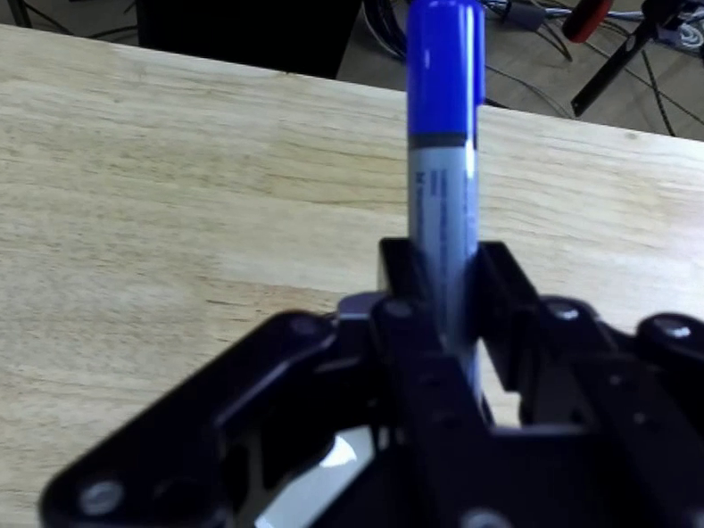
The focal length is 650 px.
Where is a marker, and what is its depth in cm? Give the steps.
Pixel: (446, 13)
Edge pixels: (409, 194), (476, 194)
Apparent span = 476 − 409 = 67 px
True span ≈ 1.7 cm
Depth = focal length × true span / apparent span = 650 × 1.7 / 67 = 16.5 cm
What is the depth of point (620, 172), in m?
0.416
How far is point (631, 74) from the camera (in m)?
1.468
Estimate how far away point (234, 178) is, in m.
0.355
